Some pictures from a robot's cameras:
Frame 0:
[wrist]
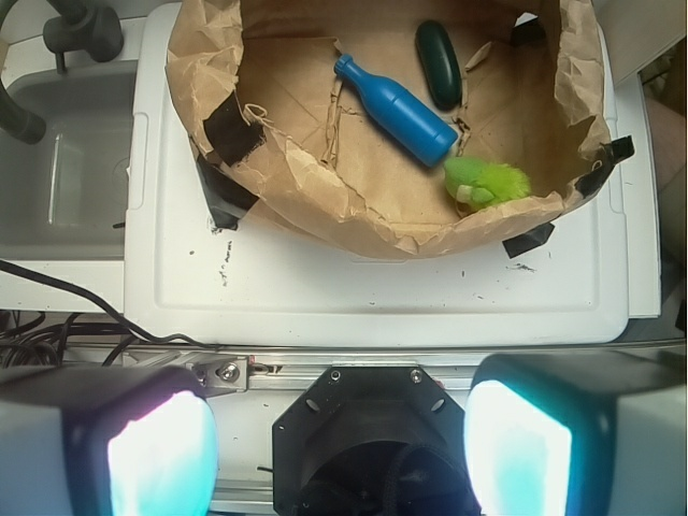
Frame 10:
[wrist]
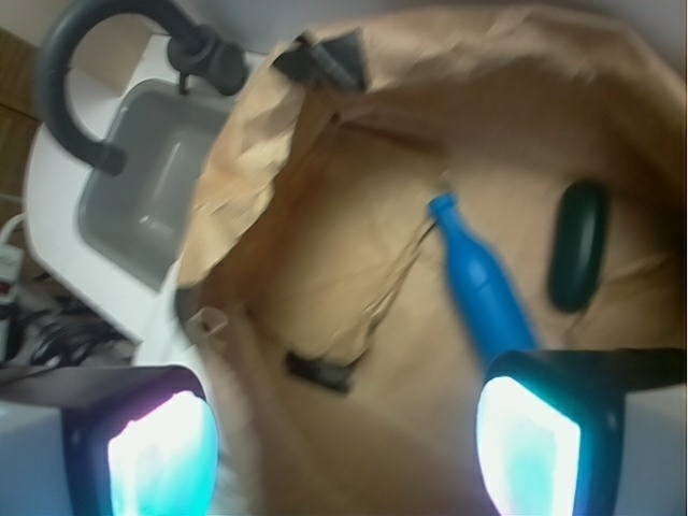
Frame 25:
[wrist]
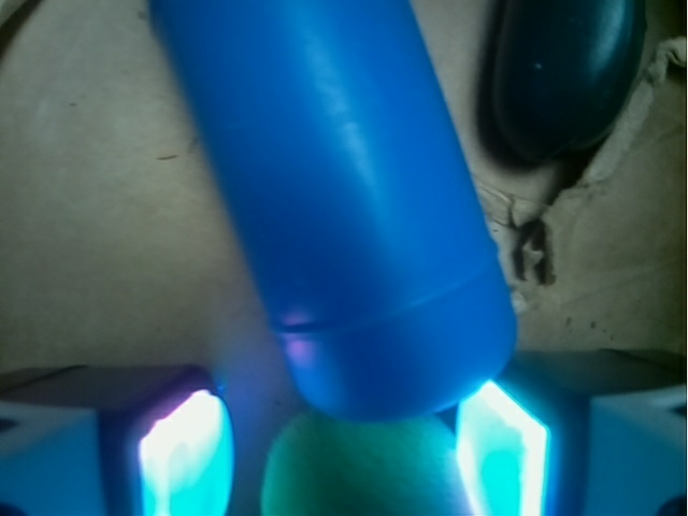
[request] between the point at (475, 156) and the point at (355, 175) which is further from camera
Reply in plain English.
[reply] Of the pair the point at (475, 156) and the point at (355, 175), the one farther out is the point at (475, 156).
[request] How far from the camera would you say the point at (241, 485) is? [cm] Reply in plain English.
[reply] Along the camera's viewing axis, the point at (241, 485) is 7 centimetres out.
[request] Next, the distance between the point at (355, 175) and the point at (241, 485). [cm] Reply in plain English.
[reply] The estimated distance from the point at (241, 485) to the point at (355, 175) is 6 centimetres.
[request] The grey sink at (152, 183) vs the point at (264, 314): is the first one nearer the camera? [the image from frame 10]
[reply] no
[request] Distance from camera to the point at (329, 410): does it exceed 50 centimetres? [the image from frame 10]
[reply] no
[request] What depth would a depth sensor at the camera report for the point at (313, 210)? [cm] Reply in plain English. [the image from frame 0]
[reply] The distance from the camera to the point at (313, 210) is 17 centimetres.
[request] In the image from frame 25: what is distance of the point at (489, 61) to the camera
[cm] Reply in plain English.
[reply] The camera depth at the point at (489, 61) is 6 centimetres.
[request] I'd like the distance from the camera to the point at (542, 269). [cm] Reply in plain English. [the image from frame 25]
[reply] From the lens, the point at (542, 269) is about 7 centimetres away.
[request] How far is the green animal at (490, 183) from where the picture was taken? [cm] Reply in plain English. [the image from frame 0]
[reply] From the look of it, the green animal at (490, 183) is 24 centimetres from the camera.
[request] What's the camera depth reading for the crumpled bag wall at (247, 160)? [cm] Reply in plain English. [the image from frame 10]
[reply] The crumpled bag wall at (247, 160) sits 15 centimetres from the camera.
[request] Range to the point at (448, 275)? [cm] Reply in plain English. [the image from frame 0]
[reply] Relative to the camera, the point at (448, 275) sits at a depth of 28 centimetres.
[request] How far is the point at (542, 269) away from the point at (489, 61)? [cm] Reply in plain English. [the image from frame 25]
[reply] A string stretched from the point at (542, 269) to the point at (489, 61) would measure 4 centimetres.
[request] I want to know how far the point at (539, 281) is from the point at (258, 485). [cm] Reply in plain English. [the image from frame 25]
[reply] A straight line from the point at (539, 281) to the point at (258, 485) would be 7 centimetres long.
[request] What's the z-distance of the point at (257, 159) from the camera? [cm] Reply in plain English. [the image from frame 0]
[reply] Along the camera's viewing axis, the point at (257, 159) is 17 centimetres out.
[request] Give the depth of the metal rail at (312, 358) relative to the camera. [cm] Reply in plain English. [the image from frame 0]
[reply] The camera sees the metal rail at (312, 358) at a depth of 28 centimetres.
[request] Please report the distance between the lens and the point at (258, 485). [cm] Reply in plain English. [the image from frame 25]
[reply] From the lens, the point at (258, 485) is about 7 centimetres away.
